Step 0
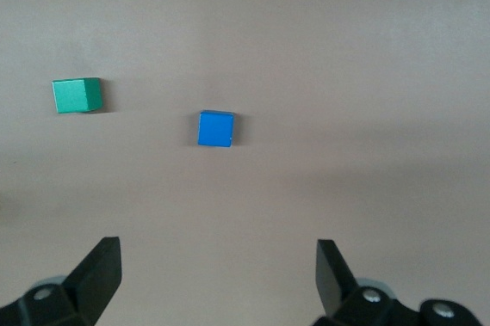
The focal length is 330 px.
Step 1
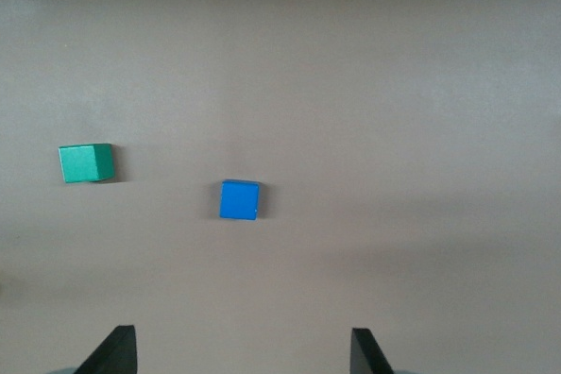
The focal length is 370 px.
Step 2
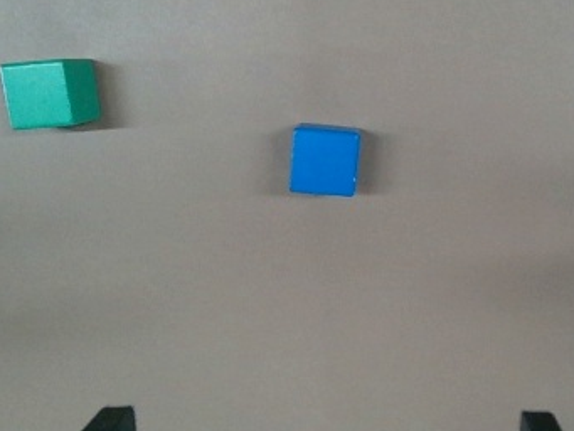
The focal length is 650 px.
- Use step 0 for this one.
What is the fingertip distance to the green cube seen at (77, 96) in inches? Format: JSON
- {"value_in": 17}
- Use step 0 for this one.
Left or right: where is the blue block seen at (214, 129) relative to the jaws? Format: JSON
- {"value": "left"}
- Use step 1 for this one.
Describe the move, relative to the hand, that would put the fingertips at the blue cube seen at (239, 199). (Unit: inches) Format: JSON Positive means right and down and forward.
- {"right_in": -1, "down_in": -1, "forward_in": 13}
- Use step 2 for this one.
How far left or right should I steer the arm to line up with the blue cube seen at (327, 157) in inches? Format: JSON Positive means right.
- {"right_in": -1}
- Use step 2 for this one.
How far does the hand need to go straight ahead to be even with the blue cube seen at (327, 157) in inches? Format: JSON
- {"value_in": 13}
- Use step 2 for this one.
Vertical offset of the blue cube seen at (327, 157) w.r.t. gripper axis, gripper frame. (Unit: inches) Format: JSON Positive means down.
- {"down_in": -2}
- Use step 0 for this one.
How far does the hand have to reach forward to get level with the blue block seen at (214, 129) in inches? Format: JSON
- {"value_in": 13}
